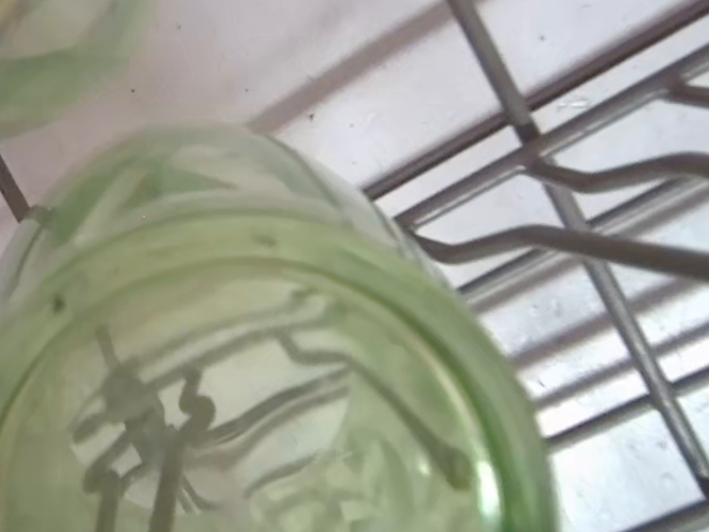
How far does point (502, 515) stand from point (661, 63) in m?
0.149

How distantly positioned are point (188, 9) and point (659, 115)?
118 mm

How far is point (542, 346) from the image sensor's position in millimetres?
218

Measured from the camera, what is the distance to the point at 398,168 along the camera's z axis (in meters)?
0.203

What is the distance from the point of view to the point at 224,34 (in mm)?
190

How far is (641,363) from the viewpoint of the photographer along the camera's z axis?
0.716 ft

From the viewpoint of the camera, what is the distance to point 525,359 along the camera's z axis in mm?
218

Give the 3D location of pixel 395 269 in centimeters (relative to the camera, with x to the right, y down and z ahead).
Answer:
(0.3, 0.0, 7.9)

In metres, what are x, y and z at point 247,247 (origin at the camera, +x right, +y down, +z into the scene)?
(-0.011, -0.002, 0.075)

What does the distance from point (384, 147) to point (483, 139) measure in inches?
0.94

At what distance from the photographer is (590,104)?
0.669 feet

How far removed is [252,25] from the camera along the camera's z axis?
0.190 metres

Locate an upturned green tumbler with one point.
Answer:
[242, 501]

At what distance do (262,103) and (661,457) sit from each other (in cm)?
13.6

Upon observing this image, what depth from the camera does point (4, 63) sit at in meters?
0.076

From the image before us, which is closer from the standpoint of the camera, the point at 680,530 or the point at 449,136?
the point at 449,136
